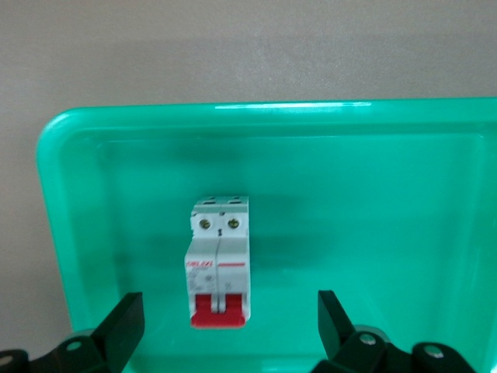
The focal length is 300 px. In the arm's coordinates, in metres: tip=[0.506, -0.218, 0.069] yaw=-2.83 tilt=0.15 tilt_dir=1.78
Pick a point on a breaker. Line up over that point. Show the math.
Breaker: at (218, 254)
Going straight down, the gripper lands at: (232, 283)
Error right in the picture ≈ -0.007 m
Error up in the picture ≈ 0.016 m
Picture right, in the arm's axes = (cos(yaw), sin(yaw)) = (cos(-2.83), sin(-2.83)) = (-0.952, -0.307)
Picture up, in the arm's axes = (-sin(yaw), cos(yaw)) = (0.307, -0.952)
Move = error right · picture right + error up · picture up = -0.007 · (-0.952, -0.307) + 0.016 · (0.307, -0.952) = (0.012, -0.013) m
Goal = tip + move = (0.506, -0.218) + (0.012, -0.013) = (0.518, -0.231) m
Distance to move = √(0.012² + (-0.013)²) = 0.018 m
Lined up already (within 0.02 m)? 0.018 < 0.02, so yes
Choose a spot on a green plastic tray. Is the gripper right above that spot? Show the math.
Green plastic tray: at (371, 193)
Going straight down, the gripper lands at: (232, 283)
Error right in the picture ≈ 0.100 m
Error up in the picture ≈ 0.037 m
Picture right, in the arm's axes = (cos(yaw), sin(yaw)) = (cos(-2.83), sin(-2.83)) = (-0.952, -0.307)
Picture up, in the arm's axes = (-sin(yaw), cos(yaw)) = (0.307, -0.952)
Move = error right · picture right + error up · picture up = 0.100 · (-0.952, -0.307) + 0.037 · (0.307, -0.952) = (-0.084, -0.066) m
Goal = tip + move = (0.506, -0.218) + (-0.084, -0.066) = (0.422, -0.284) m
Distance to move = √((-0.084)² + (-0.066)²) = 0.107 m
Lined up (within 0.02 m)? 0.107 ≥ 0.02, so no
